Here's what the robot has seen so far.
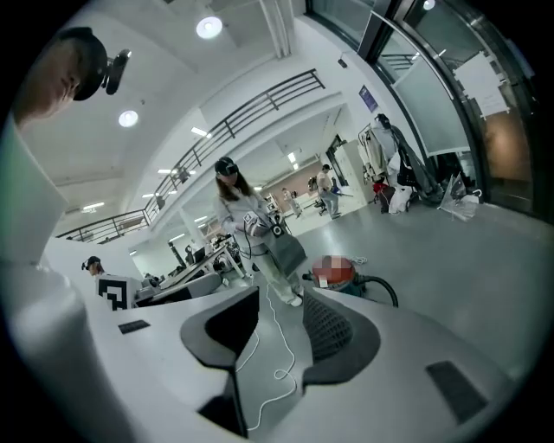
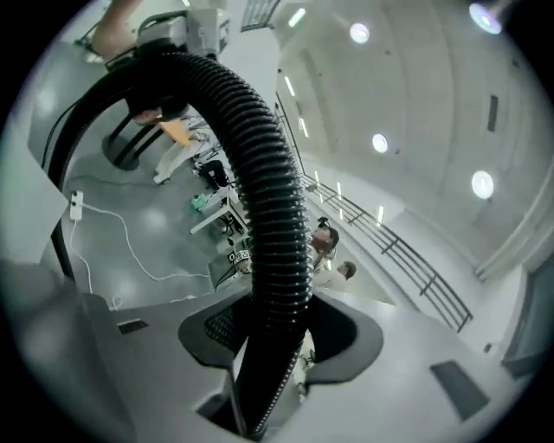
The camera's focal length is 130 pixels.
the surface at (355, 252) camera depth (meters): 2.77
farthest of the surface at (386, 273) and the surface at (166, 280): surface at (386, 273)
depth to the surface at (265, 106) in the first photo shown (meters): 2.57
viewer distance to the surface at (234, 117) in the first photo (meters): 2.78
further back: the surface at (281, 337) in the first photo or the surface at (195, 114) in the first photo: surface at (195, 114) in the first photo
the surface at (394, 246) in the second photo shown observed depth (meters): 2.60
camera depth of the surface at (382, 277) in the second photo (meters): 2.17
